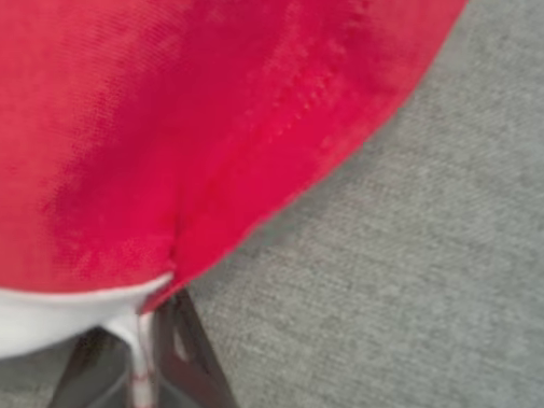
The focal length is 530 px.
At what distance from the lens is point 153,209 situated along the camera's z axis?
0.308ft

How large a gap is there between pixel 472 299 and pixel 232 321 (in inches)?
1.70

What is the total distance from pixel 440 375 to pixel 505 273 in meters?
0.023

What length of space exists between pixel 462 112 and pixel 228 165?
50 millimetres

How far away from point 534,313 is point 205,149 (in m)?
0.066

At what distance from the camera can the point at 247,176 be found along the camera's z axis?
9.9cm

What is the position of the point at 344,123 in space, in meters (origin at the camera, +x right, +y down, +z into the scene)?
(0.012, -0.014, 0.104)

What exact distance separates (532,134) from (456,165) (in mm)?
17

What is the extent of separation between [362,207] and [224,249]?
0.095 ft

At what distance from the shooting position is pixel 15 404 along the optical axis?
8.7 cm

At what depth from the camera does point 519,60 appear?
12.7 centimetres

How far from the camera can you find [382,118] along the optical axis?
0.109 meters

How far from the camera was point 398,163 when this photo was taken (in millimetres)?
114

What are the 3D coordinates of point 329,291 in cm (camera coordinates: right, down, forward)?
(1.0, 1.6, 10.3)

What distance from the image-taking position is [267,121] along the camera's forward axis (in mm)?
101

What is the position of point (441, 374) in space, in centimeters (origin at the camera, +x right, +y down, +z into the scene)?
(2.9, 3.0, 10.2)

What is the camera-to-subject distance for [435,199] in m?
0.113

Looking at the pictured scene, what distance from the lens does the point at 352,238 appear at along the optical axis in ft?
0.351
